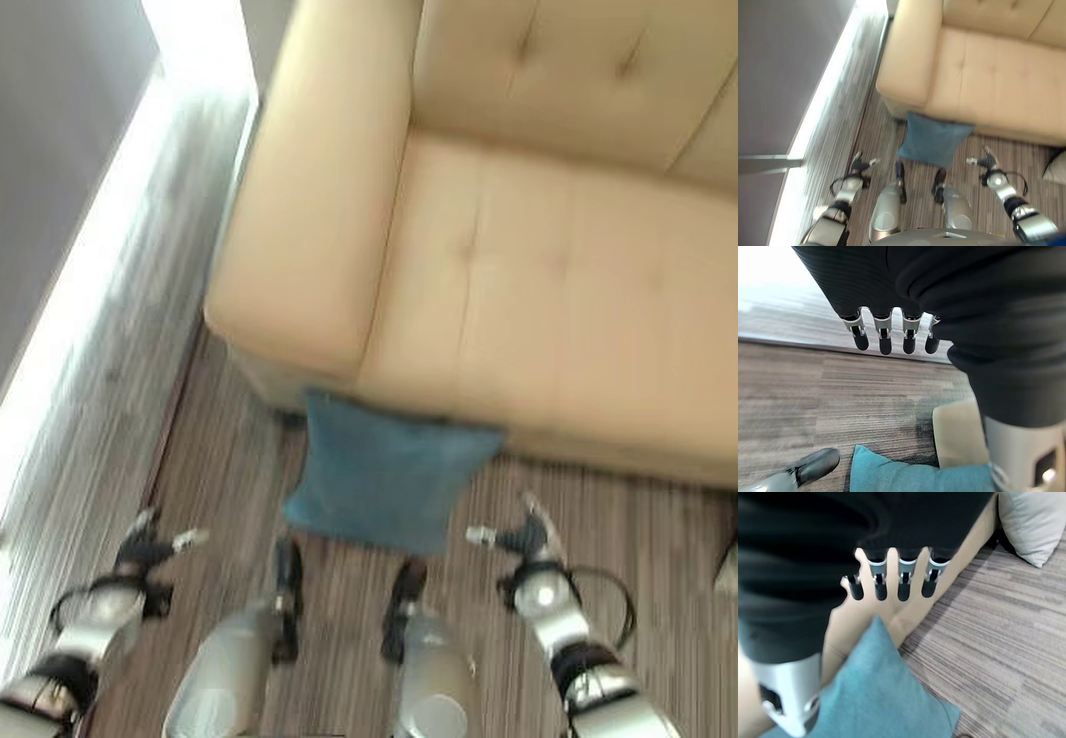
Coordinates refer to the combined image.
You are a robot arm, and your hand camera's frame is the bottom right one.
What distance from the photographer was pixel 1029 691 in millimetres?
452

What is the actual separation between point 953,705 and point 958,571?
52.4 cm

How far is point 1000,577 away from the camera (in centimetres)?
69.8

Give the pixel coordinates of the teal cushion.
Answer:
[875,697]

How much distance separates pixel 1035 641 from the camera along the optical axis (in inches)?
20.40

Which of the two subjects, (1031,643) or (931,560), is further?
(1031,643)

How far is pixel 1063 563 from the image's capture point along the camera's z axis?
0.630m

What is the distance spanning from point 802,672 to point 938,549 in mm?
99

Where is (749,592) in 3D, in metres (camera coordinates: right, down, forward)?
(-0.050, -0.011, 0.056)

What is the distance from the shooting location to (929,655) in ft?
1.999

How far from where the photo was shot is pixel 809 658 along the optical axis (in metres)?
0.089

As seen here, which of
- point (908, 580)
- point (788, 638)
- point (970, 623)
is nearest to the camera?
point (788, 638)

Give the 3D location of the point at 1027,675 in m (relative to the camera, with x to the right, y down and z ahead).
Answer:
(0.391, 0.155, 0.474)

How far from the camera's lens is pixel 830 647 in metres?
0.390

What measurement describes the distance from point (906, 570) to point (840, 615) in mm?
264

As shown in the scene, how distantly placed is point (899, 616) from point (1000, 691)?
374mm

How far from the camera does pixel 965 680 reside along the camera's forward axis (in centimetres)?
52.4

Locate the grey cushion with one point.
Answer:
(1032, 523)

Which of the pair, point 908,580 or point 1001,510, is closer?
point 908,580
